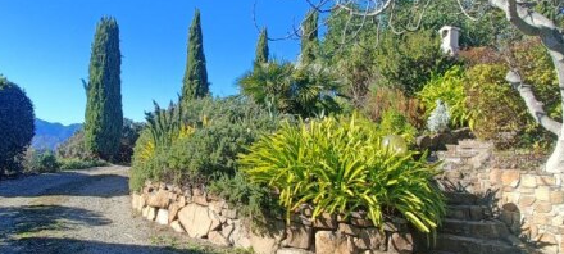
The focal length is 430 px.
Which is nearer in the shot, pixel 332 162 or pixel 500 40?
pixel 332 162

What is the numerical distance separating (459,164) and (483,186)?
32.0 inches

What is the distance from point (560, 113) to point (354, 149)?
279 cm

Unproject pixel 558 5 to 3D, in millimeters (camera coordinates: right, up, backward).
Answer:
(5868, 2606, -10618)

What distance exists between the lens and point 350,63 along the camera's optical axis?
11.8m

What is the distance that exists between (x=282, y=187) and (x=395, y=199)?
1.12m

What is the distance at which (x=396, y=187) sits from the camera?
179 inches

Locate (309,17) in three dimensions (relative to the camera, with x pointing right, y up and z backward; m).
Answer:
(0.22, 0.99, -4.07)

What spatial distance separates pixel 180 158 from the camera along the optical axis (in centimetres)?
534

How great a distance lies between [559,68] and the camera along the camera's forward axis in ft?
15.9

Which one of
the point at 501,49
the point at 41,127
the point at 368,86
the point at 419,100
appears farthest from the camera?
the point at 41,127

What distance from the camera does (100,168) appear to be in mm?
12210

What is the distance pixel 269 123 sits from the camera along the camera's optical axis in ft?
19.9

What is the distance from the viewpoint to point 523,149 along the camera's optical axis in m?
6.27

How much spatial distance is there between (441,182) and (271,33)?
10.6ft

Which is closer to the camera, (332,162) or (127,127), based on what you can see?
(332,162)

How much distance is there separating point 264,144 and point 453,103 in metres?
5.00

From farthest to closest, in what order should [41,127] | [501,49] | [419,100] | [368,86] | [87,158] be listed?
[41,127]
[87,158]
[368,86]
[419,100]
[501,49]

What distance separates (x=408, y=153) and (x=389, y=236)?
104cm

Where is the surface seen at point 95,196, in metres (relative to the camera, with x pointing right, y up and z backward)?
(-3.36, -1.26, -7.28)

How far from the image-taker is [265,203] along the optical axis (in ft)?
14.8

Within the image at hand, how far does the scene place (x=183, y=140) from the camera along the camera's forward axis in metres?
5.57

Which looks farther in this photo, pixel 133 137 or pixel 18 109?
pixel 133 137
